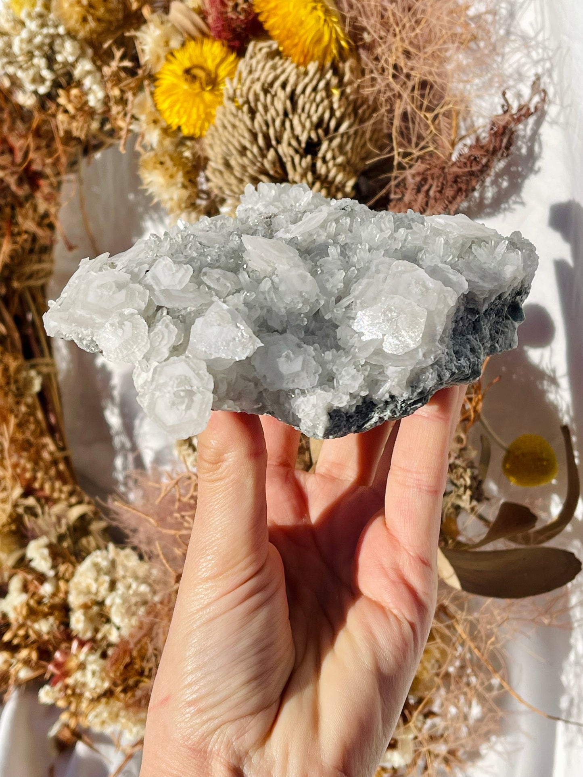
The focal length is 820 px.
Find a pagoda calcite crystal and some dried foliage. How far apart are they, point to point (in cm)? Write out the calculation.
Pagoda calcite crystal: at (301, 311), depth ≈ 21.9 cm
Dried foliage: at (455, 171), depth ≈ 32.3 cm
Gap across the image ≈ 9.0 cm
Depth gap = 32.3 − 21.9 = 10.4 cm
Total distance = √(gap across the image² + depth gap²) = √(9.0² + 10.4²) = 13.8 cm
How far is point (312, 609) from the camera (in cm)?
27.7
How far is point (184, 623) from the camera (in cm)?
24.7
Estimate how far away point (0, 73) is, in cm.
36.5
